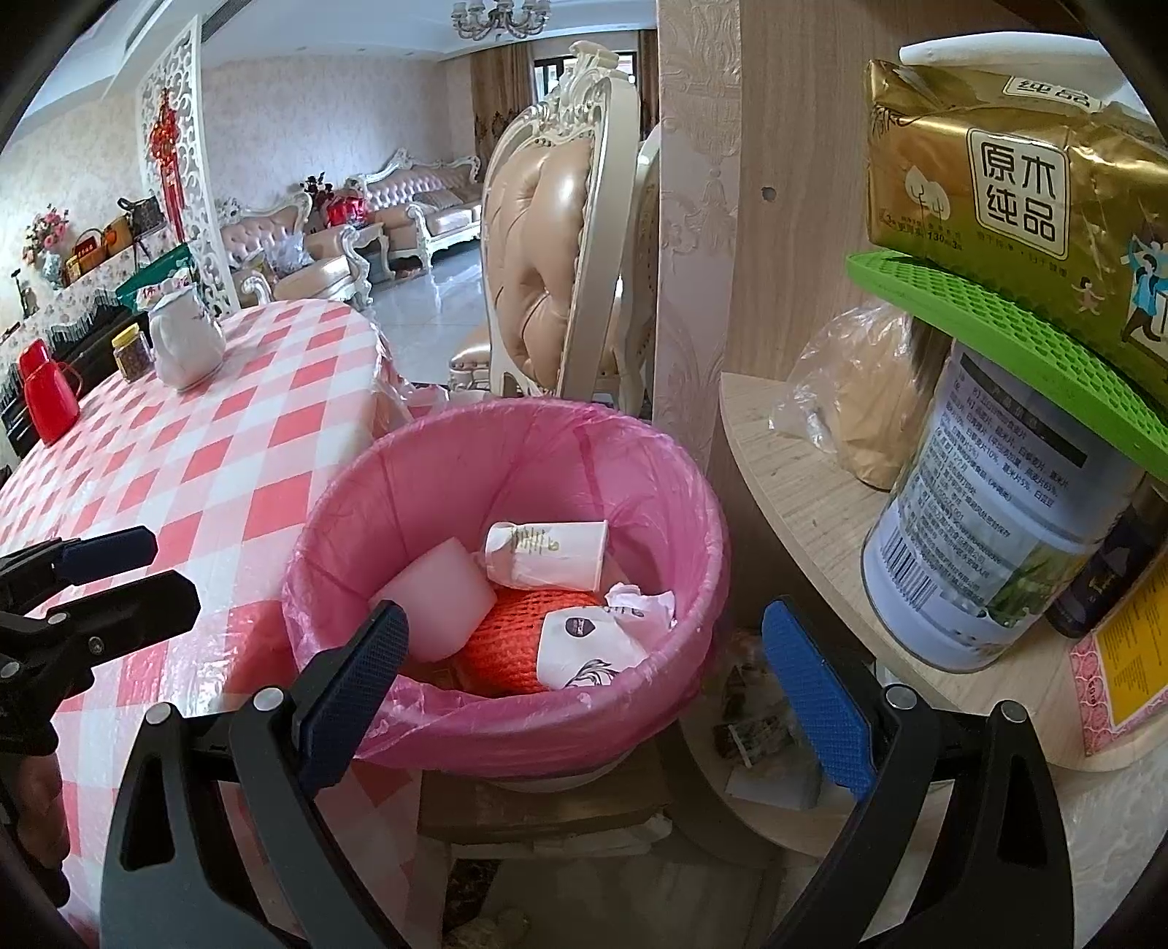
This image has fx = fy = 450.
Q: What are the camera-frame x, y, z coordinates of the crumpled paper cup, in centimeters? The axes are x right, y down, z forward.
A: (-2.8, 5.0, 30.9)
